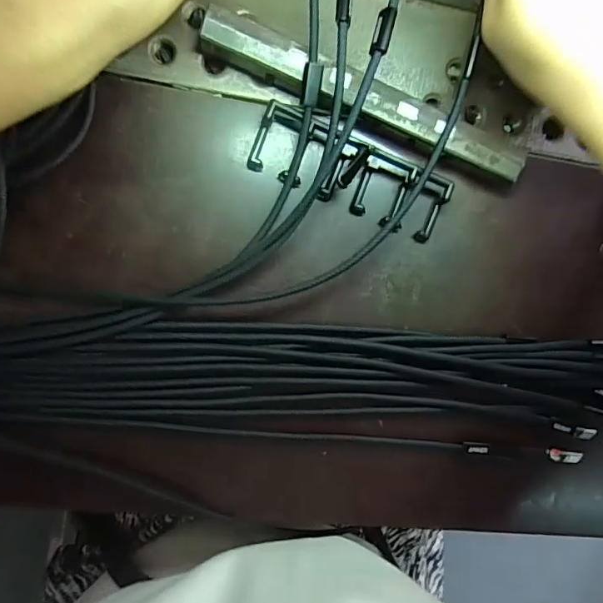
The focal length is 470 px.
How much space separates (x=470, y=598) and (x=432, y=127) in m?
0.629

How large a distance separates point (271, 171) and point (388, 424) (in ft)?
0.519

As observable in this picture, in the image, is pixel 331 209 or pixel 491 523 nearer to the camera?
pixel 331 209

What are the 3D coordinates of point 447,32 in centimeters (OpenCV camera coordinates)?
(8.2, -15.0, 26.4)

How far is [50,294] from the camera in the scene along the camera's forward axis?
23.9 cm

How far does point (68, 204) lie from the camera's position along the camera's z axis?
0.238 m

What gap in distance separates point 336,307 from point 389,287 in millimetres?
32

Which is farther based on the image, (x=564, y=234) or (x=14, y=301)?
(x=564, y=234)

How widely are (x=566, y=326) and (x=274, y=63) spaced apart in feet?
0.745

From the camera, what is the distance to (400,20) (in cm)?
25.7

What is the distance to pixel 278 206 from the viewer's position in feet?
0.815

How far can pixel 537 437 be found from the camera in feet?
0.934

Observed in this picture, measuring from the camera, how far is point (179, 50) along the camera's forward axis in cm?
24.2

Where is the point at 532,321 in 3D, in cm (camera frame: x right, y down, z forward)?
(14.0, 1.2, 28.2)

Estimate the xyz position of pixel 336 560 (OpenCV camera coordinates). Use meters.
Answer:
(0.017, 0.126, 0.226)

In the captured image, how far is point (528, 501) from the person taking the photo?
0.958 feet

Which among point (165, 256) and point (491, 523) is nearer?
point (165, 256)

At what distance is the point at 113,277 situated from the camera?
0.810 ft

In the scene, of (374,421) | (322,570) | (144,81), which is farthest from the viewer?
(374,421)

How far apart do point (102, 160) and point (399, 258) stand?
0.167 m

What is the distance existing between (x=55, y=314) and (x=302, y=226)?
0.138 metres

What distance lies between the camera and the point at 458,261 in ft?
0.895

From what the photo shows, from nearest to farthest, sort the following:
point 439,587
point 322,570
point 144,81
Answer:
point 322,570 < point 144,81 < point 439,587
